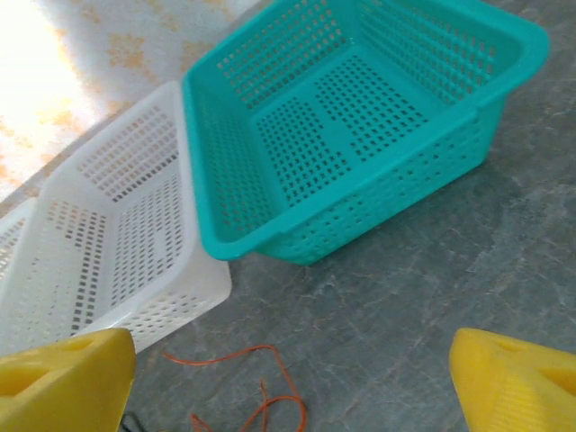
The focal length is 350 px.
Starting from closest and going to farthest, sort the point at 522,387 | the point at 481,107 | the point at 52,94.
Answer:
the point at 522,387 < the point at 481,107 < the point at 52,94

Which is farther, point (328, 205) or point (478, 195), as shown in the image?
point (478, 195)

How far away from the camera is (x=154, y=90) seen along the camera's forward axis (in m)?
0.53

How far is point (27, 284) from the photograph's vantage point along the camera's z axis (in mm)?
399

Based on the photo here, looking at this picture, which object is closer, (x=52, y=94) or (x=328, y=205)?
(x=328, y=205)

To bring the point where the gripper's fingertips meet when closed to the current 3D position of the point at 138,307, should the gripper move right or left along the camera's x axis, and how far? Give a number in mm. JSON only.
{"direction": "left", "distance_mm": 116}

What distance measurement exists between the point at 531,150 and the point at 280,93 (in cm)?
32.9

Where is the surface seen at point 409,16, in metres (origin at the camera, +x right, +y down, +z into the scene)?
(0.111, -0.186, 0.330)

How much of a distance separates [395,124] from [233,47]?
244 millimetres

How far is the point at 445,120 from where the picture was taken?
0.690ft

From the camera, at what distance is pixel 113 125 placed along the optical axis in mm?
508

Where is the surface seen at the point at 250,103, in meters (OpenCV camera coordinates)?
(-0.059, -0.158, 0.508)

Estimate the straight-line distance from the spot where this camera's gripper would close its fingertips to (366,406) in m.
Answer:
0.19

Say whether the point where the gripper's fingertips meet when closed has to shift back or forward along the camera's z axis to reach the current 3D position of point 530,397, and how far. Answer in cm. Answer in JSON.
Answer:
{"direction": "back", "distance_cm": 2.9}

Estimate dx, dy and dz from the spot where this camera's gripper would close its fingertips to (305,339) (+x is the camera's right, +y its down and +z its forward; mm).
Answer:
(11, 71, 202)

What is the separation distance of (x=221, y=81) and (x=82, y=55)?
190 mm

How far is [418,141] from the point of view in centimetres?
21.2

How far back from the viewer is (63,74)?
47.9 cm

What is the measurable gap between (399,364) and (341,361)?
44mm

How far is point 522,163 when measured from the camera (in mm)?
283

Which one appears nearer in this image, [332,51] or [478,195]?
[478,195]

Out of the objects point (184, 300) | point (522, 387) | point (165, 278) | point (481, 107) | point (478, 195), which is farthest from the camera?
point (184, 300)

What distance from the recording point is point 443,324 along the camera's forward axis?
249mm

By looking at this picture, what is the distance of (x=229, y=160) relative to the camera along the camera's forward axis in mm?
378

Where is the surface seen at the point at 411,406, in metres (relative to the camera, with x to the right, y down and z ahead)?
(0.080, 0.128, 0.232)

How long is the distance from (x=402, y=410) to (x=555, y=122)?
0.845 feet

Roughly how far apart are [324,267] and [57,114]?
1.515 feet
